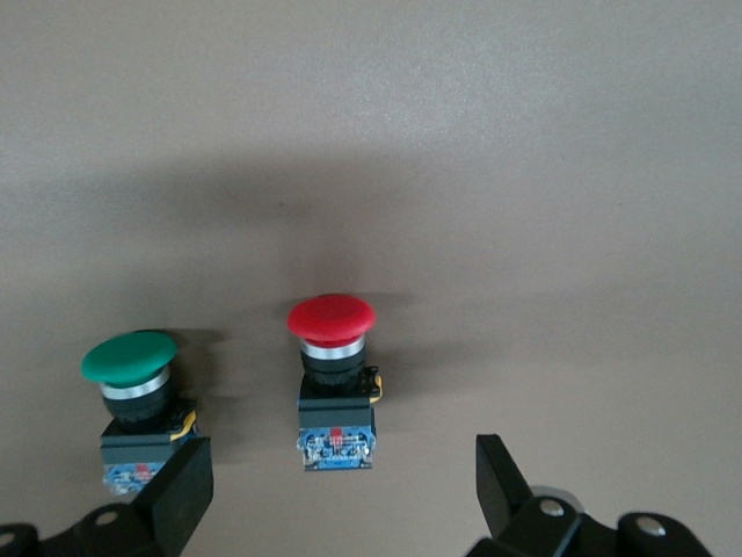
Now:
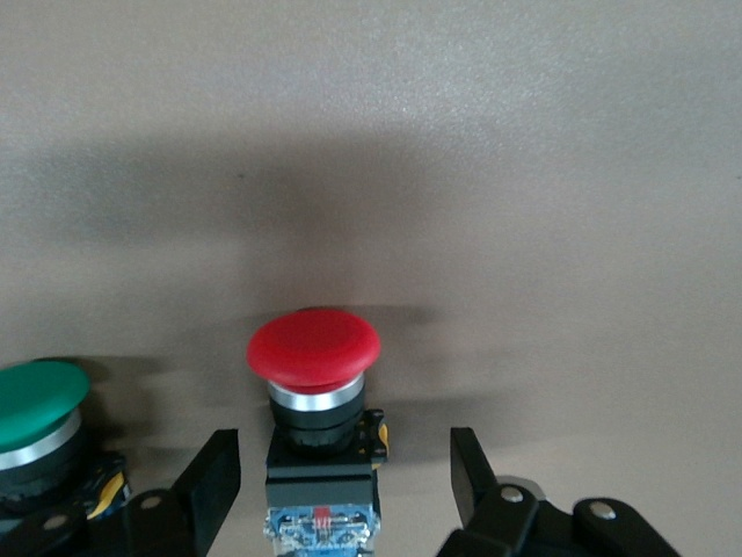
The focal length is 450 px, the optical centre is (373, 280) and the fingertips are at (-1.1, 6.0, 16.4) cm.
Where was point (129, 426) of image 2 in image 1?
[199, 379]
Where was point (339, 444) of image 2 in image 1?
[348, 385]
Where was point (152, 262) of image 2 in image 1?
[217, 262]
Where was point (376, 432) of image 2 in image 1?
[373, 379]
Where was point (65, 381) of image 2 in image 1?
[160, 344]
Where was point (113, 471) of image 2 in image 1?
[189, 409]
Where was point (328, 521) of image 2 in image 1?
[340, 439]
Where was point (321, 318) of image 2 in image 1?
[335, 300]
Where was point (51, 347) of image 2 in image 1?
[147, 322]
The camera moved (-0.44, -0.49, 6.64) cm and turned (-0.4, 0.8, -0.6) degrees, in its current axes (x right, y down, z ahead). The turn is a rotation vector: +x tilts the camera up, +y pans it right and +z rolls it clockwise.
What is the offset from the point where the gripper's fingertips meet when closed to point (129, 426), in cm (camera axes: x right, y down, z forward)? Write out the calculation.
Same point in image 1: (199, 379)
Lens distortion: small
Corrected for the turn = (199, 379) rotated by (0.4, -0.8, 0.6) degrees = (191, 374)
Parallax in x = 191 − 129 = 62 px
Pixels from centre = 191 − 373 = -182 px
Depth = (focal length × move right − pixels from centre × move ahead) / parallax = (450 × (-0.44) − (-182) × 6.64) / 62 = (-198 − (-1208.48)) / 62 = 1010.48 / 62 = 16.3 cm
Right of the camera ≈ -9.0 cm
Down from the camera ≈ 5.4 cm
Offset = (right, down, depth) − fingertips = (-9.0, 5.4, 16.3) − (-1.1, 6.0, 16.4) = (-7.9, -0.6, -0.1) cm
Would the fingertips close on that exact spot? no
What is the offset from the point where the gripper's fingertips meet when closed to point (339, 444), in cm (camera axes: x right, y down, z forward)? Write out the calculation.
Same point in image 1: (348, 385)
Lens distortion: small
Corrected for the turn = (348, 385) rotated by (0.4, -0.8, 0.6) degrees = (341, 381)
Parallax in y = 381 − 444 = -63 px
Pixels from centre = 381 − 280 = 101 px
Depth = (focal length × move down − pixels from centre × move ahead) / parallax = (450 × (-0.49) − 101 × 6.64) / (-63) = (-220.5 − 670.64) / (-63) = -891.14 / (-63) = 14.1 cm
Right of the camera = (x − centre x) × depth / focal length = (339 − 373) × 14.1 / 450 = -1.1 cm
Down from the camera = (y − centre y) × depth / focal length = (444 − 280) × 14.1 / 450 = 5.1 cm
Offset = (right, down, depth) − fingertips = (-1.1, 5.1, 14.1) − (-1.1, 6.0, 16.4) = (0.0, -0.9, -2.3) cm
Would the fingertips close on that exact spot? maybe
